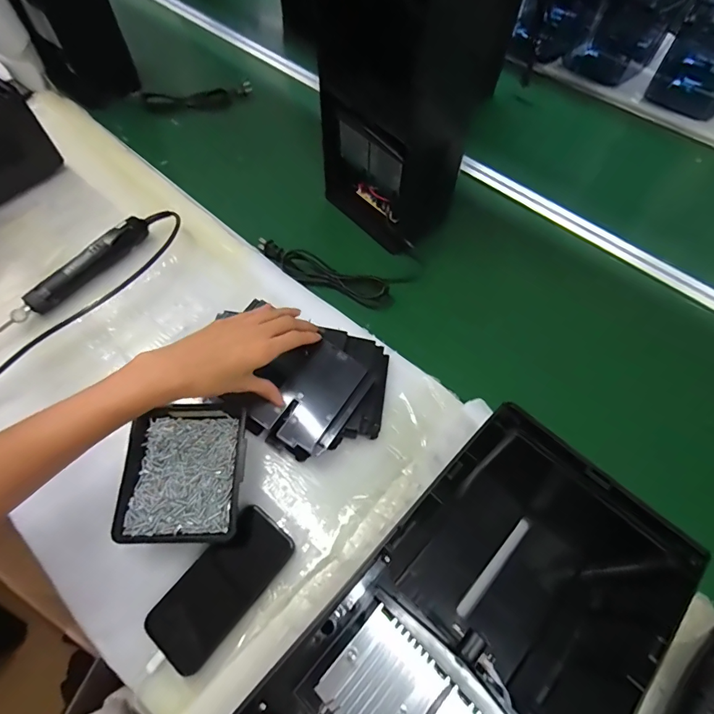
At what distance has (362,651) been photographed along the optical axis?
1.029 ft

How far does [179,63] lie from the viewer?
3.437 feet

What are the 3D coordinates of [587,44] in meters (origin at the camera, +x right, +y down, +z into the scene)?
(0.577, -0.783, 1.036)

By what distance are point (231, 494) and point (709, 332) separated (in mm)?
688

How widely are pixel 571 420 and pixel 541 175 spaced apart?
0.766m

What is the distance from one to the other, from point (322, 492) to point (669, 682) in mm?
370

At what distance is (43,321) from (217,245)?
273 millimetres

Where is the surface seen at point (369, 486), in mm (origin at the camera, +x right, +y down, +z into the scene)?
(14, 150, 480)

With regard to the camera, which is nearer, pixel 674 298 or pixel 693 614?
pixel 693 614

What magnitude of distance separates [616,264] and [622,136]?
580mm

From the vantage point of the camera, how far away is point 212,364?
0.397m

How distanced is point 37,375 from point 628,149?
1.324 meters

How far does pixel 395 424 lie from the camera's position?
52.6 cm

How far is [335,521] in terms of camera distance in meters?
0.459

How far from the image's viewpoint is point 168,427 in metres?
0.464

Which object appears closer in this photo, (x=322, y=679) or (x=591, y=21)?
(x=322, y=679)

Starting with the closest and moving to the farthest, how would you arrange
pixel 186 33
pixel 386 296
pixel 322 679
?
pixel 322 679 < pixel 386 296 < pixel 186 33

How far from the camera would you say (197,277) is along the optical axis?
0.645m

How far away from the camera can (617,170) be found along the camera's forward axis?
1.072m

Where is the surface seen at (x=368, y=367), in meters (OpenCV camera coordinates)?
(0.014, 0.013, 0.507)

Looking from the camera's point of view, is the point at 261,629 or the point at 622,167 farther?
the point at 622,167

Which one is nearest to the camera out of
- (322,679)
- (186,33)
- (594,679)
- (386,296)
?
(322,679)

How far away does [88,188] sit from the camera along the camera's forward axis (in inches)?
29.49
